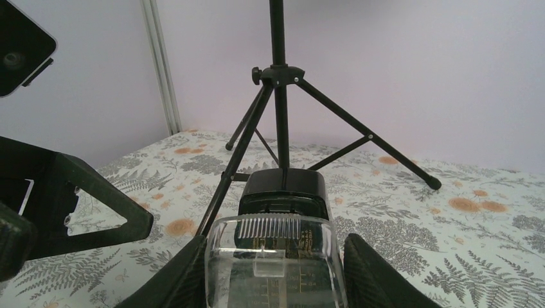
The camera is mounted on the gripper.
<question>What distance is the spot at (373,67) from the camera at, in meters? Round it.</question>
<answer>0.56</answer>
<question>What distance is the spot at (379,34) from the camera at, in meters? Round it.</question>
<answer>0.53</answer>
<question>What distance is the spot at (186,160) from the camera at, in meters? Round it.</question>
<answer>0.65</answer>
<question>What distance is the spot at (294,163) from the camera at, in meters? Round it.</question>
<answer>0.60</answer>
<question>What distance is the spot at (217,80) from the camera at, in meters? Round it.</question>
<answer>0.76</answer>
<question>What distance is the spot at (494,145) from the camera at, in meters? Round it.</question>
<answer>0.51</answer>
